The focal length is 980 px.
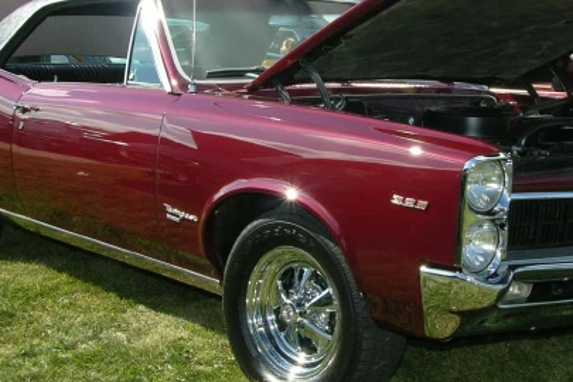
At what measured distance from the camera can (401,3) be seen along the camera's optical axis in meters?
3.23

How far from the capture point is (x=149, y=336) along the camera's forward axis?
4.14 metres

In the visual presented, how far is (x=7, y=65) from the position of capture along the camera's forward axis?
5.42 meters

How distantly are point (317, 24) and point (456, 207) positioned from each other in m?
1.81

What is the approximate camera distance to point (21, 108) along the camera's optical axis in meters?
4.60

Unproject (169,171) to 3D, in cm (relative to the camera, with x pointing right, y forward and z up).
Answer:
(-44, 369, 7)

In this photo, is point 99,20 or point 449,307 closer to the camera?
point 449,307

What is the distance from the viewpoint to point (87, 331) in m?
4.19

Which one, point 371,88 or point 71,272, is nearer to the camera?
point 371,88

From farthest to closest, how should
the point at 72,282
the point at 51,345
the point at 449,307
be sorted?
the point at 72,282 → the point at 51,345 → the point at 449,307

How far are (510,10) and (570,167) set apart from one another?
35.1 inches

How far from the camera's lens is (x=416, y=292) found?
287 centimetres

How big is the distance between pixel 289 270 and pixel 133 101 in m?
1.03

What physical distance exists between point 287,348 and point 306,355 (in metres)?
0.08

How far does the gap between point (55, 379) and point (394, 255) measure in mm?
1441

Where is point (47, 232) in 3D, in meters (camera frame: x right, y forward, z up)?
(-1.11, 4.64, -0.19)

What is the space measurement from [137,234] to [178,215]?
340 mm

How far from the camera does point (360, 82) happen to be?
4268mm

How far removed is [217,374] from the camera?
3.69 meters

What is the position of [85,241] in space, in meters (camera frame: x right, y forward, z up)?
(-0.88, 4.35, -0.22)

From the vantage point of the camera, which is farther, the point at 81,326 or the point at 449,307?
the point at 81,326

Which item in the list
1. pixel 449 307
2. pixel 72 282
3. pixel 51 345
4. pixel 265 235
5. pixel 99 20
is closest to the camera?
pixel 449 307

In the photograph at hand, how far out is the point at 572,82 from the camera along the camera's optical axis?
603 centimetres
